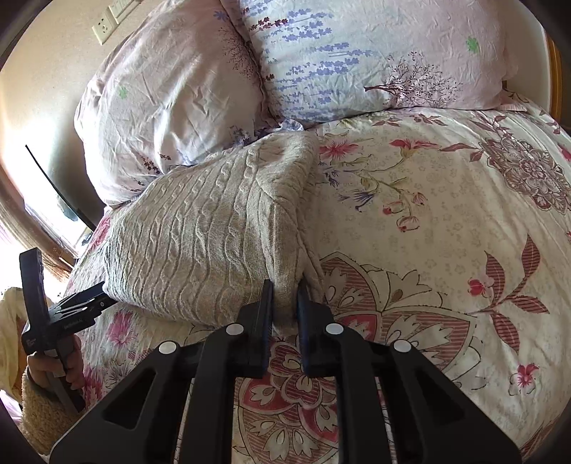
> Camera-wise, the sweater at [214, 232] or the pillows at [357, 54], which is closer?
sweater
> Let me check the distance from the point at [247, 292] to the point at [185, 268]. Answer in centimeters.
5.6
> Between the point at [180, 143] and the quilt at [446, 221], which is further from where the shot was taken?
point at [180, 143]
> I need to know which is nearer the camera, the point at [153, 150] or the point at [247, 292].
point at [247, 292]
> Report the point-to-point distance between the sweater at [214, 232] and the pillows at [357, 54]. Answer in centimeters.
25.5
